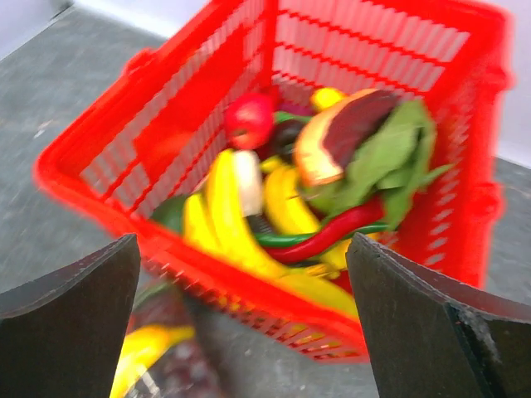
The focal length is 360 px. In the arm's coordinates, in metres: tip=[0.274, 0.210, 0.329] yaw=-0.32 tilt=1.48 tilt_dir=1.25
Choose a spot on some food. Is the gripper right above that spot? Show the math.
Food: at (250, 111)
Going straight down, the gripper lands at: (231, 367)
Error right in the image ≈ 0.014 m
Error up in the image ≈ 0.300 m
Image right, in the arm's axes = (cos(yaw), sin(yaw)) = (cos(-0.32), sin(-0.32)) = (0.949, -0.315)
Image up, in the arm's axes = (-sin(yaw), cos(yaw)) = (0.315, 0.949)
Move = error right · image right + error up · image up = 0.014 · (0.949, -0.315) + 0.300 · (0.315, 0.949) = (0.108, 0.280) m
Goal = tip + move = (0.274, 0.210) + (0.108, 0.280) = (0.382, 0.490) m
Distance to move = √(0.108² + 0.280²) = 0.300 m
Lined up (within 0.02 m)? 0.300 ≥ 0.02, so no
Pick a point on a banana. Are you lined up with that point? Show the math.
Banana: at (242, 249)
Going straight down, the gripper lands at: (231, 367)
Error right in the image ≈ 0.007 m
Error up in the image ≈ 0.091 m
Image right, in the arm's axes = (cos(yaw), sin(yaw)) = (cos(-0.32), sin(-0.32)) = (0.949, -0.315)
Image up, in the arm's axes = (-sin(yaw), cos(yaw)) = (0.315, 0.949)
Move = error right · image right + error up · image up = 0.007 · (0.949, -0.315) + 0.091 · (0.315, 0.949) = (0.035, 0.084) m
Goal = tip + move = (0.274, 0.210) + (0.035, 0.084) = (0.309, 0.294) m
Distance to move = √(0.035² + 0.084²) = 0.091 m
Lined up (within 0.02 m)? 0.091 ≥ 0.02, so no
